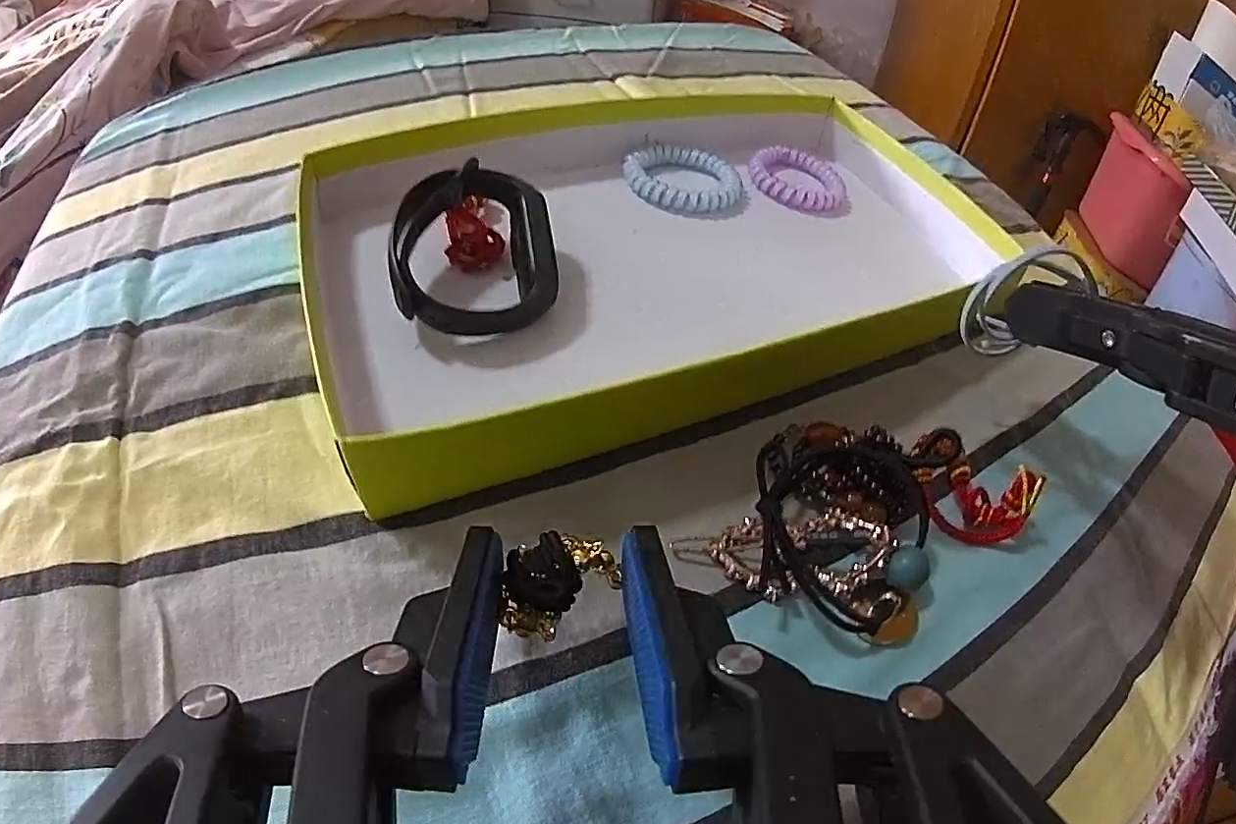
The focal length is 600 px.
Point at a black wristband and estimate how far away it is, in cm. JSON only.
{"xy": [531, 247], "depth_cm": 19.4}
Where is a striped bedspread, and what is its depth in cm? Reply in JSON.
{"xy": [149, 526], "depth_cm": 14.1}
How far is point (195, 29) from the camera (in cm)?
59.6
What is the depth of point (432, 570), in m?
0.146
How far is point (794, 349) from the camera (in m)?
0.164
